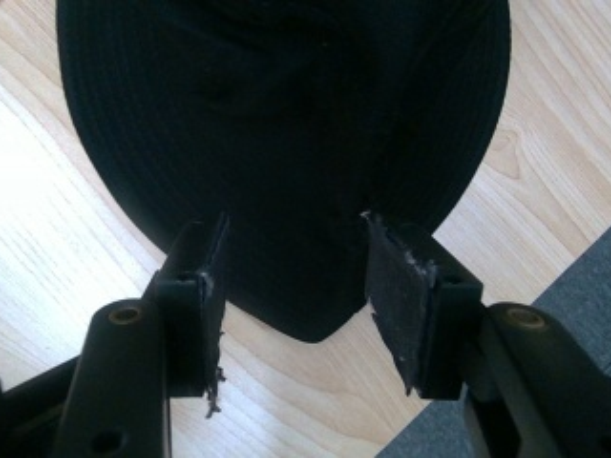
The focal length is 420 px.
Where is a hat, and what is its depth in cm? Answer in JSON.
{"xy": [226, 128], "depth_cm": 21.1}
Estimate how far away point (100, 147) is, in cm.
21.9
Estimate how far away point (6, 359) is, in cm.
22.2
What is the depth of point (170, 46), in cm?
20.9
